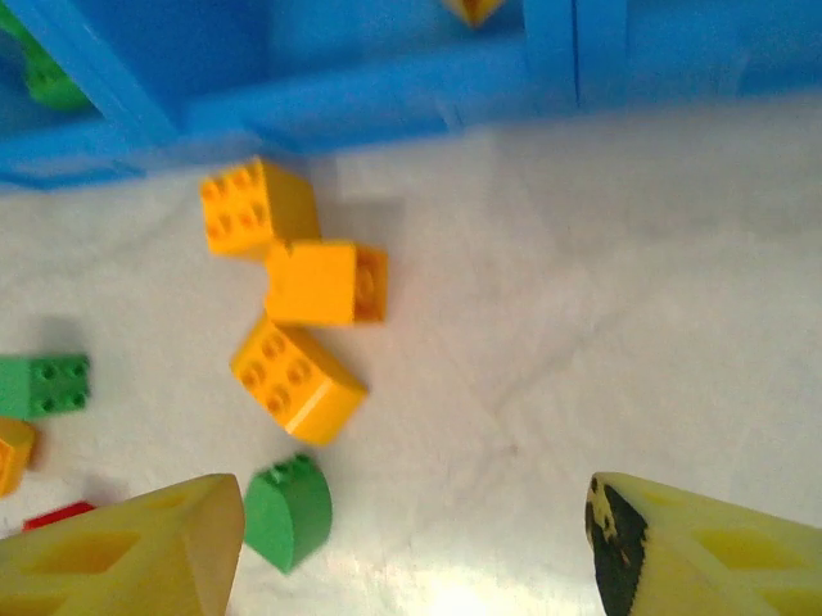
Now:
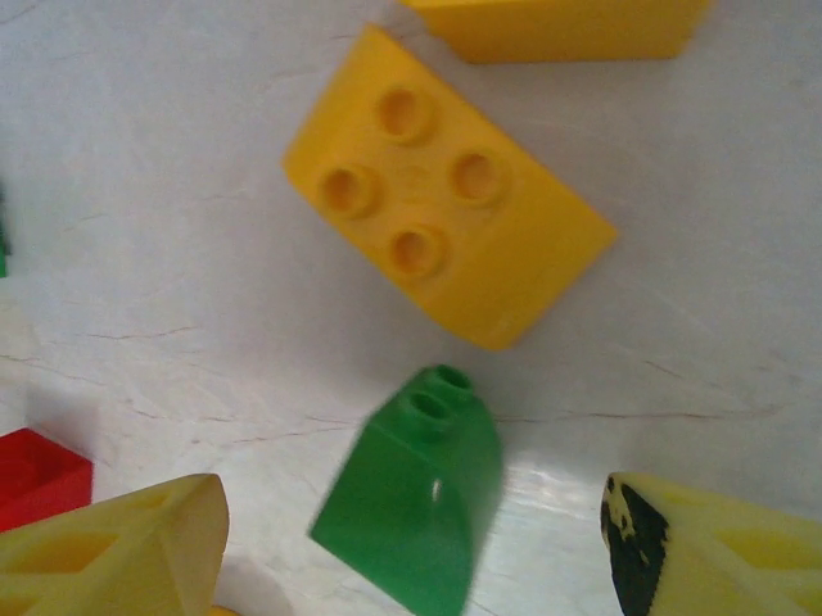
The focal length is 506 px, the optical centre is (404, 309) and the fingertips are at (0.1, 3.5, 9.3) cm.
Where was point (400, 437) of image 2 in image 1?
[269, 484]
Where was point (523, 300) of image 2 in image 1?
[325, 422]
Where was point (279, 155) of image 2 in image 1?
[227, 358]
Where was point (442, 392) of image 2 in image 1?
[293, 464]
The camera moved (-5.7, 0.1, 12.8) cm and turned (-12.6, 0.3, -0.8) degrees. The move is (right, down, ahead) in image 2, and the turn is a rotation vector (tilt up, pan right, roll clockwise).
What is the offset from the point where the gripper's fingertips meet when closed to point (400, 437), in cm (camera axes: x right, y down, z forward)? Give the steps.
Match in image 1: (269, 484)
Lens distortion: small
With the camera's turn undone = (269, 484) rotated by (12.6, -0.3, 0.8) degrees = (271, 365)
Shift in x = 271 - 400 = -129 px
Pixels from centre = 271 - 404 = -133 px
Depth = (focal length · move right - pixels from centre · move ahead) / shift = (506 · (-5.7) - (-133) · 12.8) / (-129) = (-2884.2 - (-1702.4)) / (-129) = -1181.8 / (-129) = 9.2 cm
Right of the camera = (x - centre x) · depth / focal length = (400 - 404) · 9.2 / 506 = -0.1 cm
Down from the camera = (y - centre y) · depth / focal length = (437 - 309) · 9.2 / 506 = 2.3 cm
Offset = (right, down, depth) - fingertips = (-0.1, 2.3, 9.2) - (0.1, 3.5, 9.3) = (-0.2, -1.2, -0.1) cm
Would closing now pinch that exact spot? maybe
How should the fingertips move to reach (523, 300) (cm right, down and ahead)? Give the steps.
Match in image 1: (325, 422)
Lens distortion: small
With the camera's turn undone = (325, 422) rotated by (12.6, -0.3, 0.8) degrees = (323, 308)
Shift in x = 323 - 523 = -200 px
Pixels from centre = 323 - 404 = -81 px
Depth = (focal length · move right - pixels from centre · move ahead) / shift = (506 · (-5.7) - (-81) · 12.8) / (-200) = (-2884.2 - (-1036.8)) / (-200) = -1847.4 / (-200) = 9.2 cm
Right of the camera = (x - centre x) · depth / focal length = (523 - 404) · 9.2 / 506 = 2.2 cm
Down from the camera = (y - centre y) · depth / focal length = (300 - 309) · 9.2 / 506 = -0.2 cm
Offset = (right, down, depth) - fingertips = (2.2, -0.2, 9.2) - (0.1, 3.5, 9.3) = (2.1, -3.7, -0.1) cm
Would closing now pinch that exact spot? no
